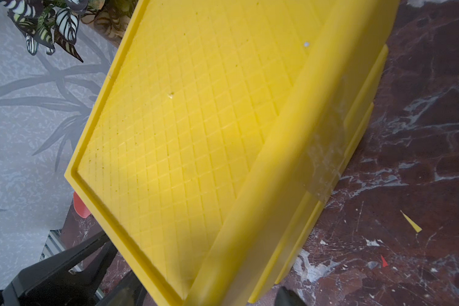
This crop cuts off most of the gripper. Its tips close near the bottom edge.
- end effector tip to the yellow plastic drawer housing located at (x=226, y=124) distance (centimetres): 8
